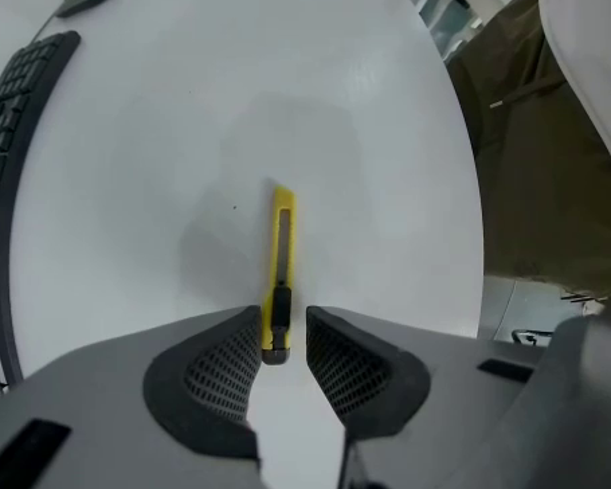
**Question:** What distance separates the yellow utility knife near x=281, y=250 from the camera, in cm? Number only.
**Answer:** 11.2

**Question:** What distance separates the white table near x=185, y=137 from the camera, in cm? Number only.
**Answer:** 10.2

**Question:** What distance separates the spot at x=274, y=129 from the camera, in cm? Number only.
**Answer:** 11.5

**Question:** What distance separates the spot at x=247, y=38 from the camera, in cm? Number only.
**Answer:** 10.7

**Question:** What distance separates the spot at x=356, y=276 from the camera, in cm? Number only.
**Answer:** 12.9

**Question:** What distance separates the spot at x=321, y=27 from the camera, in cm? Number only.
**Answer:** 12.1

